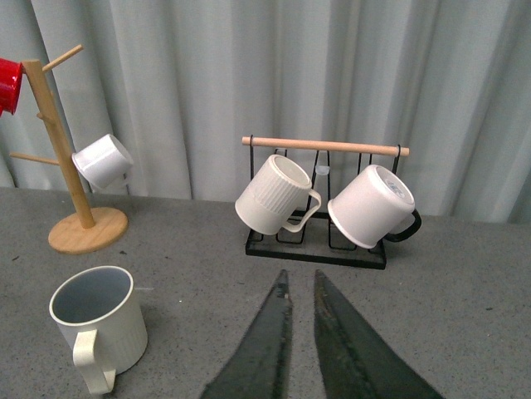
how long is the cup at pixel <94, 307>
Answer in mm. close to 119 millimetres
